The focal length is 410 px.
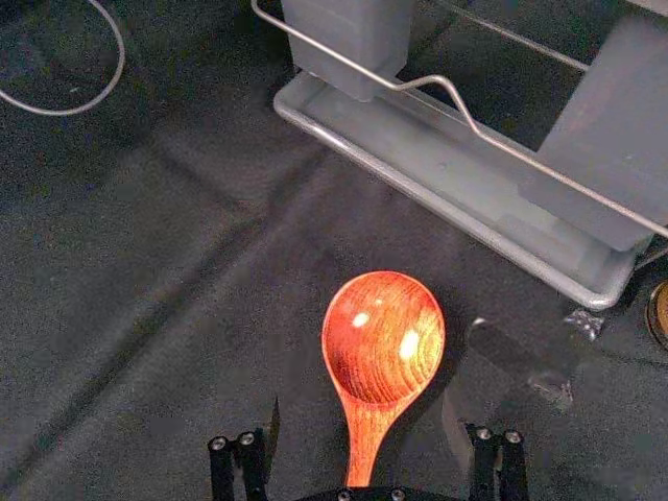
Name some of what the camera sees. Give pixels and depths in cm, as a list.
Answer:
- wooden spoon [383,338]: 20.6 cm

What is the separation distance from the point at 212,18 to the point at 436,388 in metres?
0.322

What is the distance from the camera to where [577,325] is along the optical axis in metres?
0.220

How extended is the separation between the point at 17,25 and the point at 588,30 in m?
0.454

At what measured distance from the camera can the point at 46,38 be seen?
1.080 ft

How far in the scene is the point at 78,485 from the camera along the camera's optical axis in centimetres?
20.8

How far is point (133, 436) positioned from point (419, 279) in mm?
178

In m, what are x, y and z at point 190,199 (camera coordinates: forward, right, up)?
(0.269, -0.093, 0.034)

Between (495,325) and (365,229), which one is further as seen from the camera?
(365,229)

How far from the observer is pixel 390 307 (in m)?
0.206

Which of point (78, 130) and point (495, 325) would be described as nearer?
point (495, 325)

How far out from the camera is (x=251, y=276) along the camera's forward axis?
0.247 meters

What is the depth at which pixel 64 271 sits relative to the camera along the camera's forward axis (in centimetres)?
25.7

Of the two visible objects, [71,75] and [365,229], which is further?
[71,75]

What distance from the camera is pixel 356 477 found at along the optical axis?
19.2 centimetres

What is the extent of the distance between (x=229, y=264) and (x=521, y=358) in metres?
0.174

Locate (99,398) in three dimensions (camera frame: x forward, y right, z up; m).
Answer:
(0.225, -0.129, -0.081)

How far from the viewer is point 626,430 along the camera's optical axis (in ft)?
0.668
